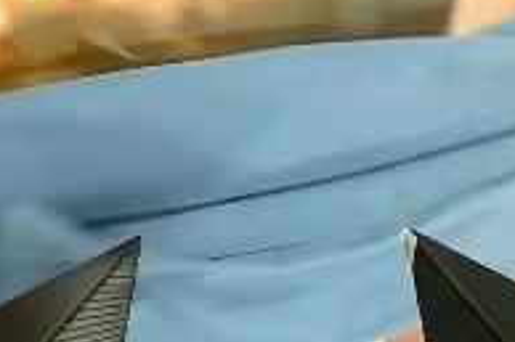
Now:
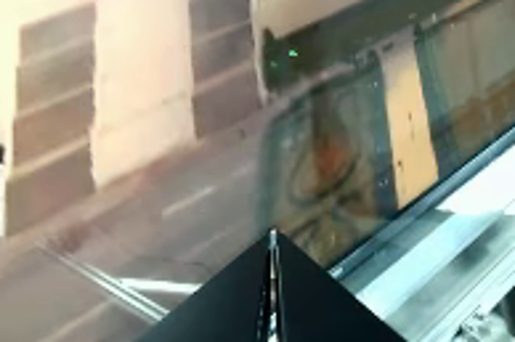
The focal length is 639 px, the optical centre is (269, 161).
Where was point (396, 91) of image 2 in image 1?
out of view
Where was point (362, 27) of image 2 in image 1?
out of view
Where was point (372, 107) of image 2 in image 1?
out of view
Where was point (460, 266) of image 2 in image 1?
out of view
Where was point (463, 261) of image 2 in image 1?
out of view
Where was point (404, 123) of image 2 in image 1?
out of view
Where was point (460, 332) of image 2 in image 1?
out of view
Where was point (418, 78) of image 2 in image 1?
out of view
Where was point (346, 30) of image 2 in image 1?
out of view
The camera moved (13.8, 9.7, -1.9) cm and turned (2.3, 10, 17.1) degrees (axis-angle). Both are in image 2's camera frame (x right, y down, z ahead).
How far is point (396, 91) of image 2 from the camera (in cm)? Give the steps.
In image 1: out of view, so can't triangulate
Depth by eye ≈ 56.8 cm
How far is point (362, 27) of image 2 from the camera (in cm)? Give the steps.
In image 1: out of view, so can't triangulate
Depth by eye ≈ 53.3 cm
